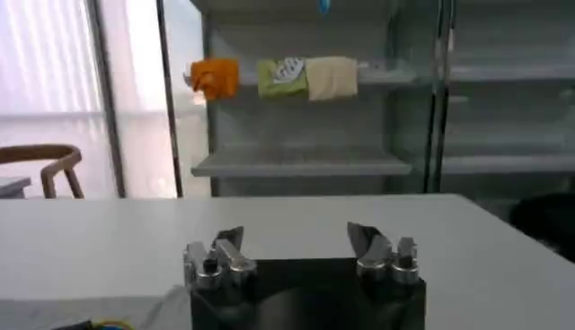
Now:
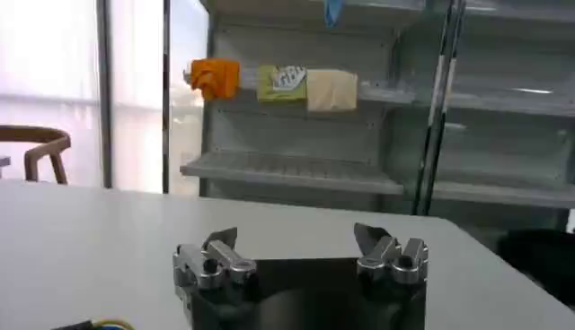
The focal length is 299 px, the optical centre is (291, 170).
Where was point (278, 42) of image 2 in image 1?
[272, 34]
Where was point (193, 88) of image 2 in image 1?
[195, 90]
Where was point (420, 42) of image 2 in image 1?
[415, 19]
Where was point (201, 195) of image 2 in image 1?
[213, 194]
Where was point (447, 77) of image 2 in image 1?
[446, 52]
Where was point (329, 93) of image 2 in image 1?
[329, 81]
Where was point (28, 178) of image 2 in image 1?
[46, 195]
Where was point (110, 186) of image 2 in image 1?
[123, 194]
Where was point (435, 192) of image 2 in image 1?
[444, 168]
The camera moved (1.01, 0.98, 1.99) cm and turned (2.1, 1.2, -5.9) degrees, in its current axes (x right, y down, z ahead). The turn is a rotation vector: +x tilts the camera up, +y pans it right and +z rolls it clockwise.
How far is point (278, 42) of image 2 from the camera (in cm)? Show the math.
Match in image 1: (272, 34)
Lens distortion: small
Without the rotation = (272, 34) rotated by (-2.1, -1.2, 5.9) degrees = (279, 45)
Shift in y = 45 - 42 = 3 px, too small to triangulate
Depth ≈ 148.0 cm
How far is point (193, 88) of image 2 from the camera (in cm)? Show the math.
Match in image 1: (195, 90)
Lens distortion: small
Without the rotation = (195, 90) rotated by (-2.1, -1.2, 5.9) degrees = (197, 91)
Shift in x = 197 - 193 = 4 px, too small to triangulate
Depth ≈ 114.2 cm
